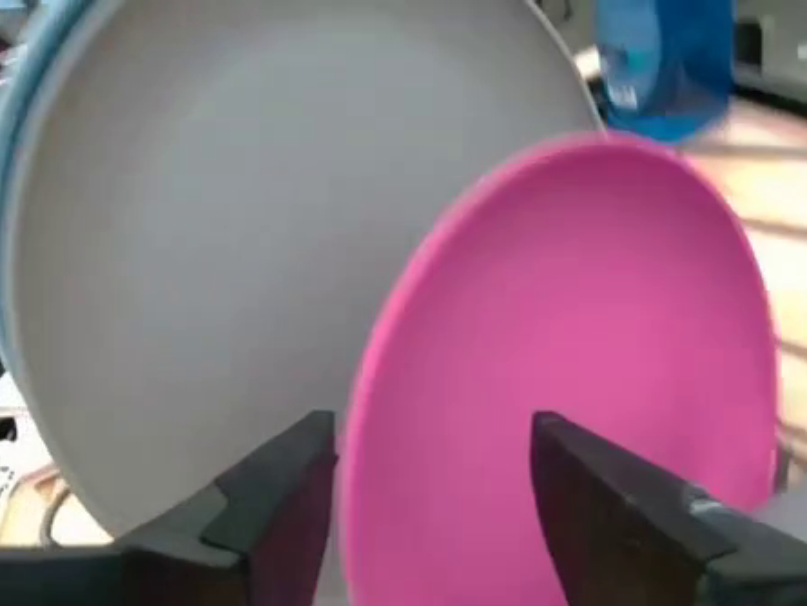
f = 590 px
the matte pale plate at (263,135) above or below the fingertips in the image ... Above
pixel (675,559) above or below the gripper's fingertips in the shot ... Below
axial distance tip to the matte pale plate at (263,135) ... 0.096 meters
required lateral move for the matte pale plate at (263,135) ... Left
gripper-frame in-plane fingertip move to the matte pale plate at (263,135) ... 0.046 meters to the left, 0.048 meters up
